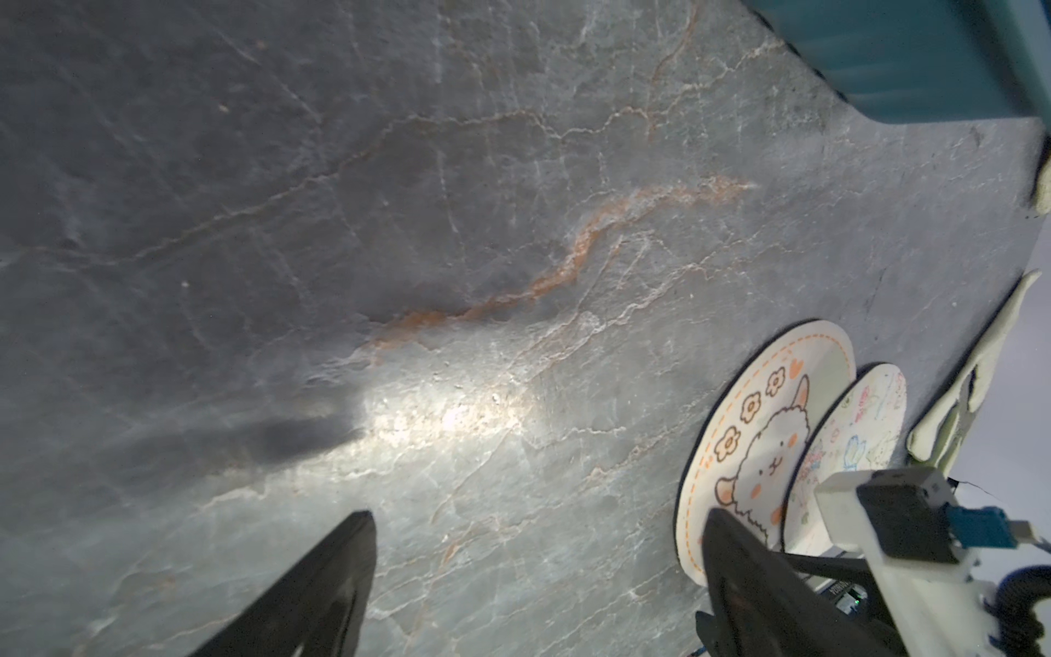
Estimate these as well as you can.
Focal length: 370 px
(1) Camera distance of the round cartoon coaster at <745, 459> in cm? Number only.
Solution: 22.4
